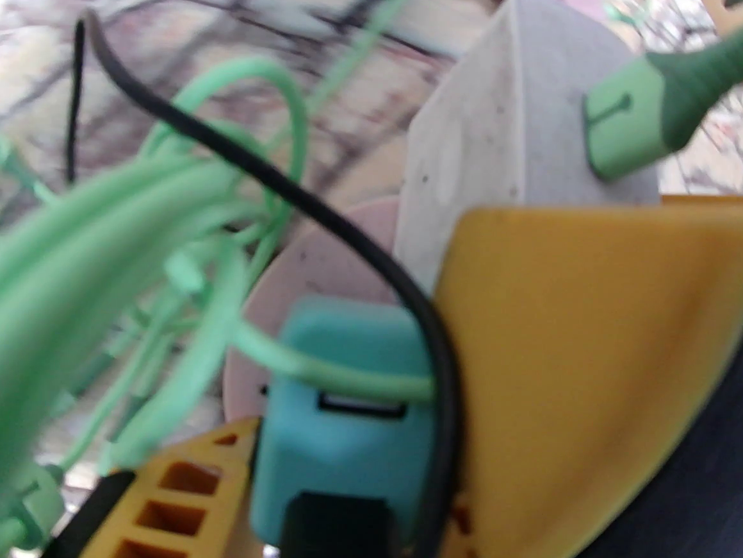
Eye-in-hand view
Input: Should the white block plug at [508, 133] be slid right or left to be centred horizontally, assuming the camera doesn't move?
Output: left
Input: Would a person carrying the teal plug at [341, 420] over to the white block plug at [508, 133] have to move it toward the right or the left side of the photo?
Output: right
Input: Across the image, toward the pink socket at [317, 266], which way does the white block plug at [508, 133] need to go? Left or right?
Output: left
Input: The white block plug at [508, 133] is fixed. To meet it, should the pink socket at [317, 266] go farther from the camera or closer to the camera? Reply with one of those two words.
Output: closer
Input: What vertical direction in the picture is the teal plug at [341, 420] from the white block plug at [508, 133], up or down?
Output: down
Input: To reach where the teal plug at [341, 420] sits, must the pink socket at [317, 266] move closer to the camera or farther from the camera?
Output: closer
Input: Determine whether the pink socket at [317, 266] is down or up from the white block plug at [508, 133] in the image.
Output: down
